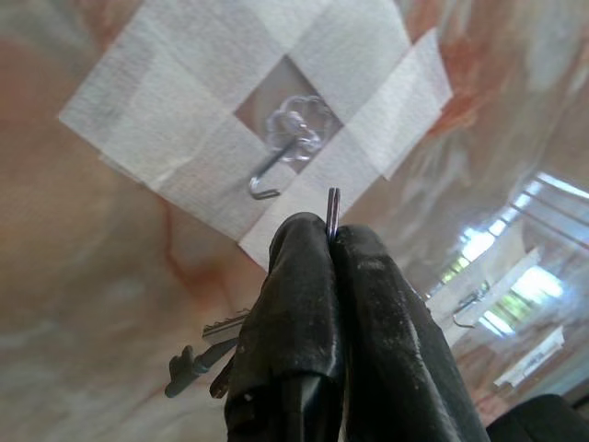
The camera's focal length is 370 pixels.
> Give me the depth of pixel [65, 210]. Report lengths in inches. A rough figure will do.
About 4 inches from the camera.
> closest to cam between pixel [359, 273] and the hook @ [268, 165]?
Pixel [359, 273] is closer to the camera.
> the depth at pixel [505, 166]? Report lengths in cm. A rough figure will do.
Around 19 centimeters.
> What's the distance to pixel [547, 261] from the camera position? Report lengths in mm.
It's 275 millimeters away.
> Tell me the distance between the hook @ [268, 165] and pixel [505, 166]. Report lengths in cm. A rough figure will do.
It's about 13 centimeters.
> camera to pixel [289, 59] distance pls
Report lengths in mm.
Maybe 110 millimeters.
